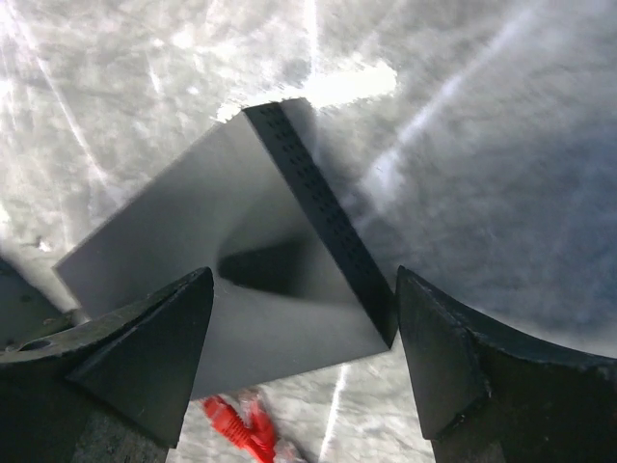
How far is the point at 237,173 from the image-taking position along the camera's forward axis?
131mm

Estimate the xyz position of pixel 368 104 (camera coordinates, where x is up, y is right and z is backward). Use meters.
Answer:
(0.043, 0.018, -0.130)

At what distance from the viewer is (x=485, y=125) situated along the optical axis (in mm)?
118

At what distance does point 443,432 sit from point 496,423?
3.0 cm

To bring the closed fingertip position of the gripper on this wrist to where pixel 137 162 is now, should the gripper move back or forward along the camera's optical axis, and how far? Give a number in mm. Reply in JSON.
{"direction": "forward", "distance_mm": 35}

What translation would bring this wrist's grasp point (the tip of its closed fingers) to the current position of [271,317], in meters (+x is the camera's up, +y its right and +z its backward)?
(-0.017, -0.012, -0.002)

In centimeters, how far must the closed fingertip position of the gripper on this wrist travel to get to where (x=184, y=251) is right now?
5.1

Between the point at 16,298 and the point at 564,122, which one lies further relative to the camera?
the point at 16,298

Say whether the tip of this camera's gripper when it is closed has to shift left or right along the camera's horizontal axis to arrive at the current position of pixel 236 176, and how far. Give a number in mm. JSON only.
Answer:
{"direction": "left", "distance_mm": 22}

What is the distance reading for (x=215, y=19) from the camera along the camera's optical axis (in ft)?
0.460

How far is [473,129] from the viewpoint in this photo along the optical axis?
0.393 feet

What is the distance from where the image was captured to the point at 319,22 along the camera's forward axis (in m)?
0.126

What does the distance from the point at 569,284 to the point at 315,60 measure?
0.115 m

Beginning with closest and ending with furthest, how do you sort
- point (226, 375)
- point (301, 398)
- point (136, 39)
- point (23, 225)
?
point (136, 39), point (226, 375), point (301, 398), point (23, 225)

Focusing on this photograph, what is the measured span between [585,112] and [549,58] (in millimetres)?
18

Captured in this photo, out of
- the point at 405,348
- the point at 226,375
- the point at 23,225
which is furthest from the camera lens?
the point at 23,225

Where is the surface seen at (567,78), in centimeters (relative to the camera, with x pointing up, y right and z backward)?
(4.2, 7.1, -10.5)

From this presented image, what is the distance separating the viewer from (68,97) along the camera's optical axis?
18.6 cm

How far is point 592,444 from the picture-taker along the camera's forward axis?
0.157ft

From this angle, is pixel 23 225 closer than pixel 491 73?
No

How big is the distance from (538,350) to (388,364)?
0.347ft

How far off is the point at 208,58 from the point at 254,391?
0.565 ft

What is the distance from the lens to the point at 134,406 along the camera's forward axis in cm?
8.7

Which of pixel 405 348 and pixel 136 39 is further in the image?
pixel 136 39

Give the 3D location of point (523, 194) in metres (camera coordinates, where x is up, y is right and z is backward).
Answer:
(0.011, 0.066, -0.121)

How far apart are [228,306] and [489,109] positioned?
0.121 metres

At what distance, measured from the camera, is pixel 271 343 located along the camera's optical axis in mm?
157
